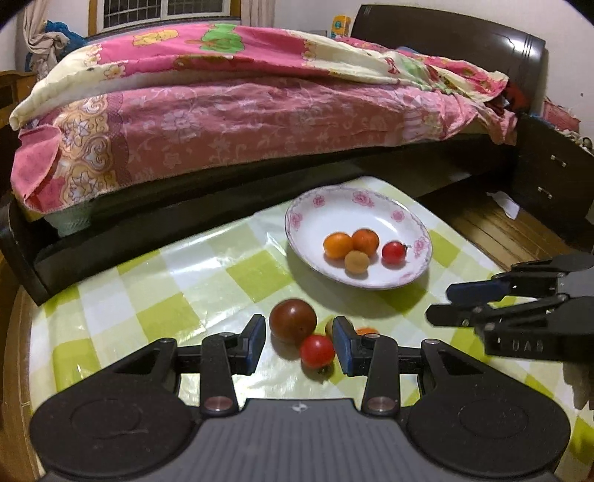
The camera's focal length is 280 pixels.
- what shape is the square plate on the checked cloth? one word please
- round
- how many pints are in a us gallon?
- there are 8 pints in a us gallon.
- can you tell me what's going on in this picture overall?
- it's a bedroom with a dark-framed bed covered in pink and patterned bedding. on the floor in front there's a green and white checked cloth with a floral plate and some small fruits or tomatoes on it. black gripper parts show at the bottom and right side.
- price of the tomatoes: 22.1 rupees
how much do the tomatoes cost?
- 22.1 rupees
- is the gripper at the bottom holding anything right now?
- nothing clearly held, fingers look open
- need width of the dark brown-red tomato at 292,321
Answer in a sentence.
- The real-world width of the dark brown-red tomato at 292,321 is close to 3.8 centimetres.
